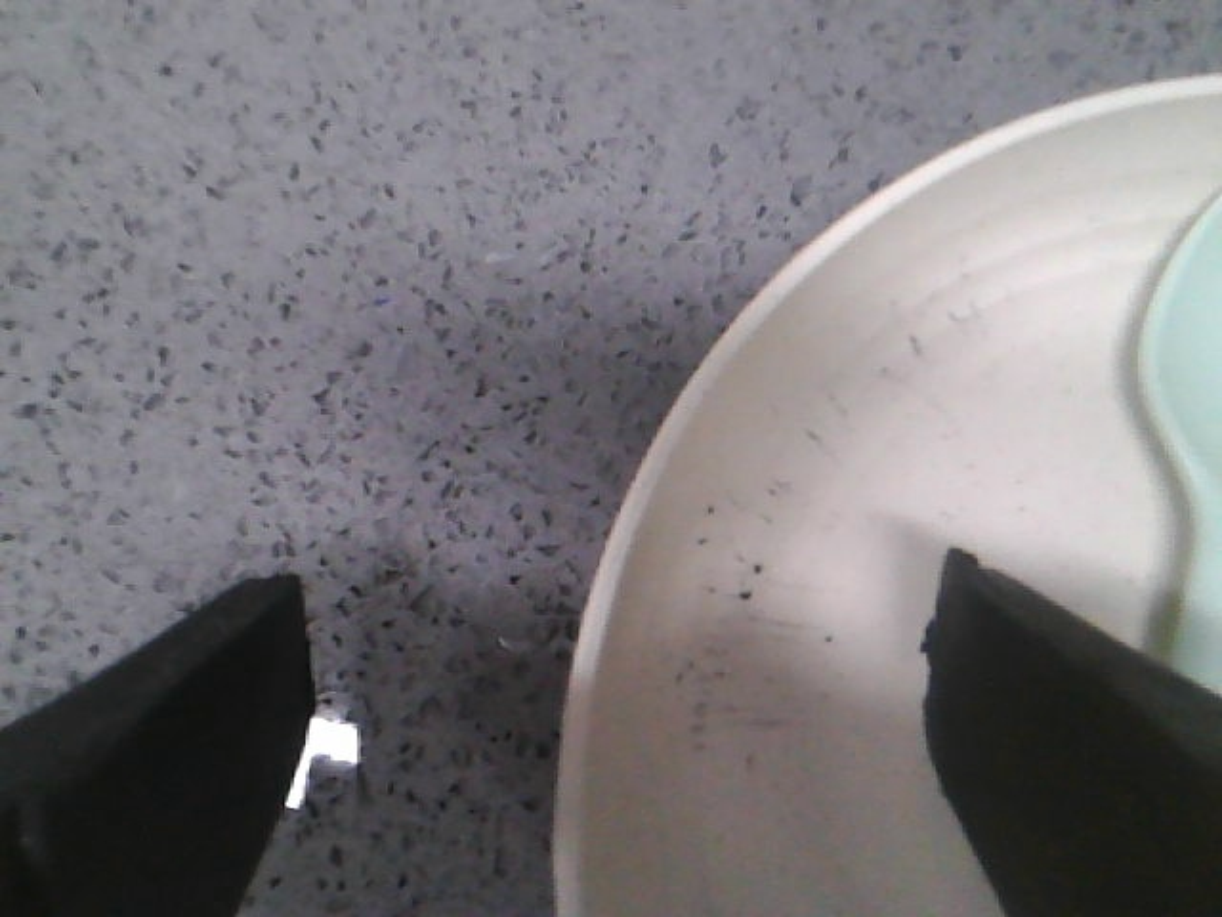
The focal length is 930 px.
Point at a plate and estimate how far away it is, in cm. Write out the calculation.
Position in the image: (923, 392)
Endpoints: (639, 470), (1182, 528)
Size in pixels = √((1182 - 639)² + (528 - 470)²) = 546 px
Actual size ≈ 8.4 cm
Depth = focal length · actual size / size in pixels = 930 · 8.4 / 546 = 14.3 cm
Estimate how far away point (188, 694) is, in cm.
7.9
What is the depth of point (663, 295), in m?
0.157
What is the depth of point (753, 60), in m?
0.167
